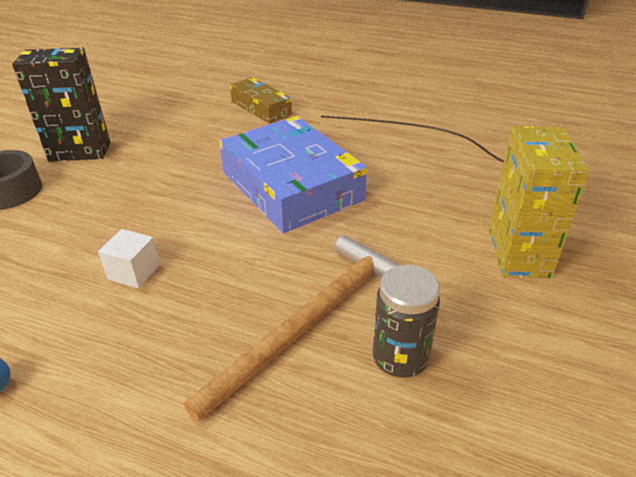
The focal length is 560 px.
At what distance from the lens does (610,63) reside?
4.163 ft

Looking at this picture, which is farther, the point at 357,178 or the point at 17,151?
the point at 17,151

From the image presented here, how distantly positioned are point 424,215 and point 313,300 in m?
0.26

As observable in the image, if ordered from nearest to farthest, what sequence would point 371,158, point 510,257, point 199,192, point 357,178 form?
1. point 510,257
2. point 357,178
3. point 199,192
4. point 371,158

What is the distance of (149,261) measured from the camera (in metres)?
0.73

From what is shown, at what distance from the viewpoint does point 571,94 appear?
1.15m

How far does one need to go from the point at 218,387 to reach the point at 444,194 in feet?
1.58

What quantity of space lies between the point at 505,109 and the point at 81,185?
0.80 meters

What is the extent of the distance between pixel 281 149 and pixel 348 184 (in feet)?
0.41

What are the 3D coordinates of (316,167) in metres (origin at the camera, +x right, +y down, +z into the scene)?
(-0.003, -0.105, 0.826)

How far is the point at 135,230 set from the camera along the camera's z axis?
81.5 centimetres

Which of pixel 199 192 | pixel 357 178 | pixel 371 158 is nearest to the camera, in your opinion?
pixel 357 178

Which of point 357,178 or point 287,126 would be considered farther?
point 287,126

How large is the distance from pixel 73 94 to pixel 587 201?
2.707 feet

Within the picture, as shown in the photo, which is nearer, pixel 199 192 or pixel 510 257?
pixel 510 257

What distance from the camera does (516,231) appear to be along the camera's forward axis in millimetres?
681

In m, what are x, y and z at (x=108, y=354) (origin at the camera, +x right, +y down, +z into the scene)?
(-0.240, 0.133, 0.638)

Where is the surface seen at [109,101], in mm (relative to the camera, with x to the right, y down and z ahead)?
(-429, -282, 1146)

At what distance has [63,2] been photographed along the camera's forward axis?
5.467 feet

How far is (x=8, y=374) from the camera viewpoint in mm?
592

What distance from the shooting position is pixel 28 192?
0.87 metres

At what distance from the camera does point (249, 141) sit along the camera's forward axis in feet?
2.91

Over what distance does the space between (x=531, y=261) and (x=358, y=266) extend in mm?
221
